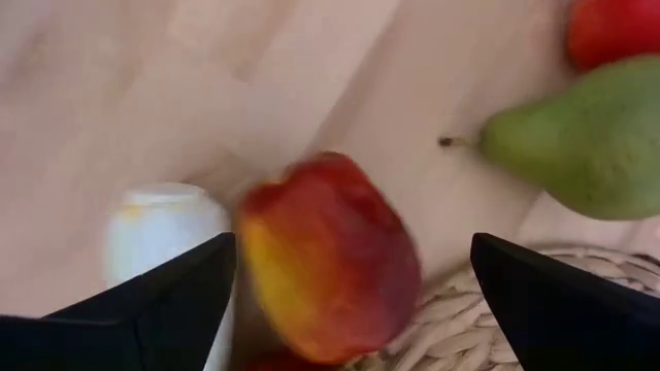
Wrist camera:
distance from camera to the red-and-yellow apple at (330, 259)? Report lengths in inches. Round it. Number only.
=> 5
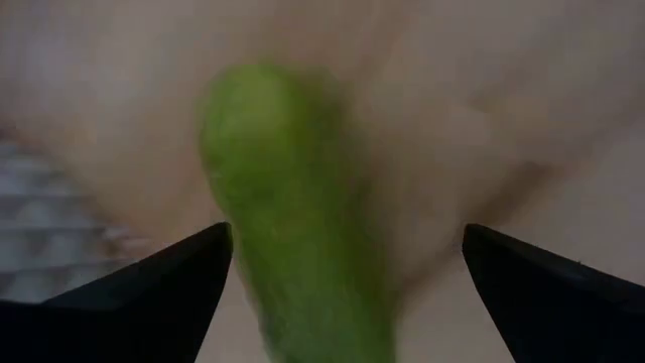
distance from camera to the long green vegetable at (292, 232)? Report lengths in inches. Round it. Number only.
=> 4
